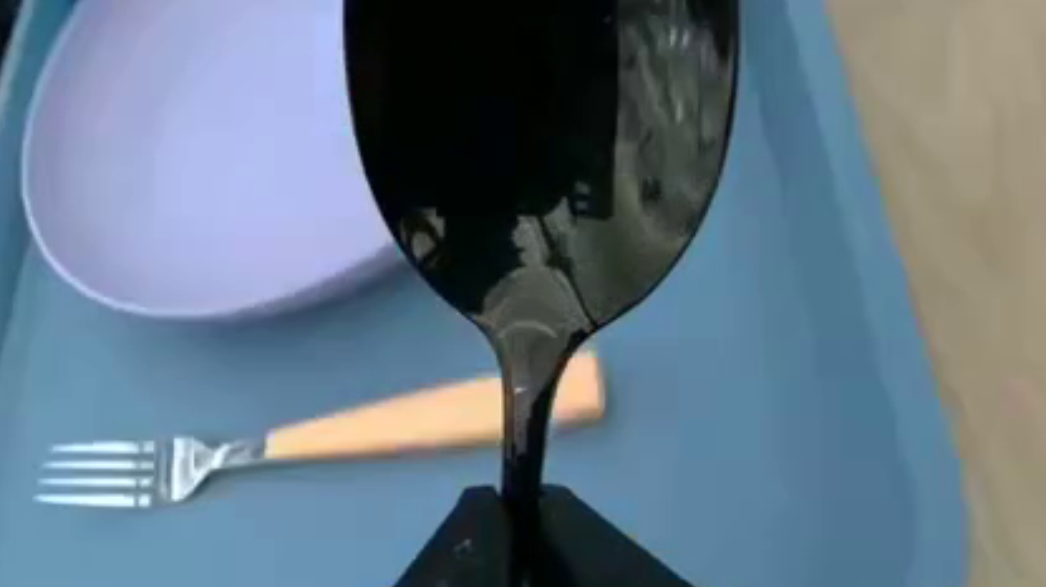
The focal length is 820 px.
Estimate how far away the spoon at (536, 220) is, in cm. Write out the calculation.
True size ≈ 3.7 cm
Edges: (384, 220), (701, 220)
Size in the image = 701 - 384 = 317 px
Distance = focal length * true size / size in the image = 820 * 3.7 / 317 = 9.6 cm
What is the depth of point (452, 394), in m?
0.25
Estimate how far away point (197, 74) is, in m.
0.36
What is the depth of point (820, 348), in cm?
21.9
